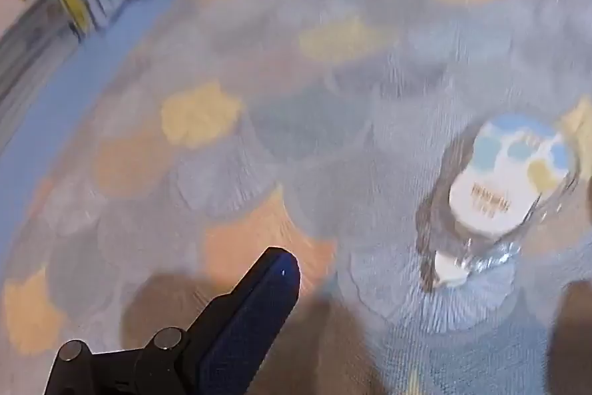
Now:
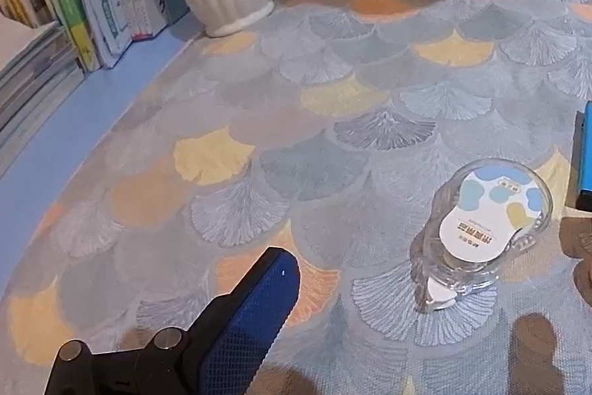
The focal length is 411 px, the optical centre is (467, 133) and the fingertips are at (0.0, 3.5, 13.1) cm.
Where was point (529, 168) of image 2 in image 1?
[553, 119]
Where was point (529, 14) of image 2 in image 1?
out of view
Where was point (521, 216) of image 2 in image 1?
[544, 177]
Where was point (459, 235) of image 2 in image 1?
[473, 201]
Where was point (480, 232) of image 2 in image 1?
[497, 197]
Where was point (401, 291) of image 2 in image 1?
[405, 266]
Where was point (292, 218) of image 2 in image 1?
[285, 181]
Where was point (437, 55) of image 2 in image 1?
out of view
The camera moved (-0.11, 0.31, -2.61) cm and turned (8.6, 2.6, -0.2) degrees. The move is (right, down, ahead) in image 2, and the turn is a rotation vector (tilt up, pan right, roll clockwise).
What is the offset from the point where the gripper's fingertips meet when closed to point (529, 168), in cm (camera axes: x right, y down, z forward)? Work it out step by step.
In image 1: (553, 119)
Lens distortion: small
Without the rotation = (553, 119) rotated by (-8.6, -2.6, 0.2) degrees = (534, 181)
Shift in y = 181 − 168 = 13 px
Pixels from centre = 181 − 133 = 48 px
Depth = (focal length × move down − pixels from centre × move ahead) ÷ shift = (411 × 0.31 − 48 × (-2.61)) ÷ 13 = (127.41 − (-125.28)) ÷ 13 = 252.69 ÷ 13 = 19.4 cm
Right of the camera = (x − centre x) × depth ÷ focal length = (529 − 467) × 19.4 ÷ 411 = 2.9 cm
Down from the camera = (y − centre y) × depth ÷ focal length = (168 − 133) × 19.4 ÷ 411 = 1.7 cm
Offset = (right, down, depth) − fingertips = (2.9, 1.7, 19.4) − (0.0, 3.5, 13.1) = (2.9, -1.8, 6.3) cm
If I closed now, would that point be between the fingertips? no
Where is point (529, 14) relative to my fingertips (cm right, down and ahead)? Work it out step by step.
In image 1: out of view, so can't triangulate
Depth by eye ≈ 31.9 cm
Right of the camera ≈ 5.0 cm
Down from the camera ≈ -9.6 cm
Offset = (right, down, depth) − fingertips = (5.0, -9.6, 31.9) − (0.0, 3.5, 13.1) = (5.0, -13.1, 18.8) cm
If I closed now, would that point be between the fingertips? no
